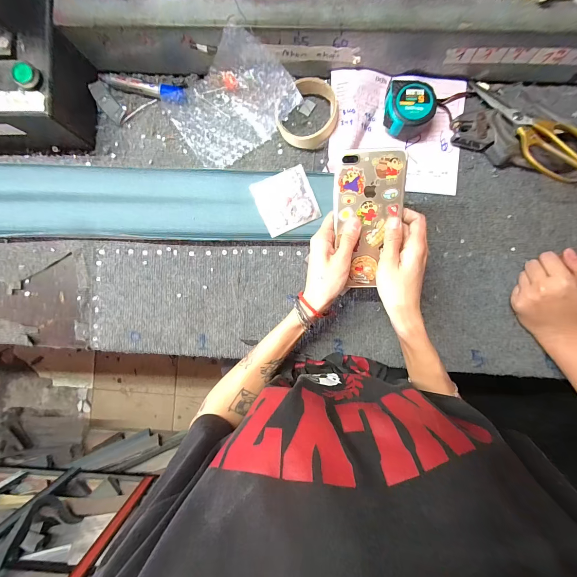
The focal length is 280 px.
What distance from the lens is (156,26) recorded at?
33.9 cm

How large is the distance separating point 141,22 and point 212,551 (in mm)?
522

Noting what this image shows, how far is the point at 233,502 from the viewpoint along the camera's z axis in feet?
0.578

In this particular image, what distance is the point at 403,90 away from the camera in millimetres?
367

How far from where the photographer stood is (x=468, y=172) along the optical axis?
40.1 centimetres

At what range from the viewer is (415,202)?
40.5 cm

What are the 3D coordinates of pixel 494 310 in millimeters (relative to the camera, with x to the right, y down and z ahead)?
(294, 32, 398)

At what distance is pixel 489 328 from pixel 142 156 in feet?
1.850

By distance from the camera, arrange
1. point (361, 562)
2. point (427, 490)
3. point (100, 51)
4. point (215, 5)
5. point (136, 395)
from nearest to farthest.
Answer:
1. point (361, 562)
2. point (427, 490)
3. point (215, 5)
4. point (100, 51)
5. point (136, 395)

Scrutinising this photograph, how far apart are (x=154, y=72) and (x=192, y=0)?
113 mm

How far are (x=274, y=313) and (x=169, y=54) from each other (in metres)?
0.381

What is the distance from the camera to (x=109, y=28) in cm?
34.0

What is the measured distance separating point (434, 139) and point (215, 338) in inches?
17.01

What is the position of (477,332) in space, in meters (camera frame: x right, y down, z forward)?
(0.271, 0.063, 0.399)

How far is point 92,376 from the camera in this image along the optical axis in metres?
1.329

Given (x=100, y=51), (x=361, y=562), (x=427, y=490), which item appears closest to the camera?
(x=361, y=562)

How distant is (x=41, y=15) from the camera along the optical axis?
333 mm

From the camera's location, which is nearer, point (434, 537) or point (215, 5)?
point (434, 537)

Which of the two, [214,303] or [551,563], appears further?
[214,303]

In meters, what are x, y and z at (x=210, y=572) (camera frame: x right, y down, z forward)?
(-0.043, 0.156, 0.153)

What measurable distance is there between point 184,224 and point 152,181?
72mm

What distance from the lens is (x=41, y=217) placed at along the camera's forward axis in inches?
15.68
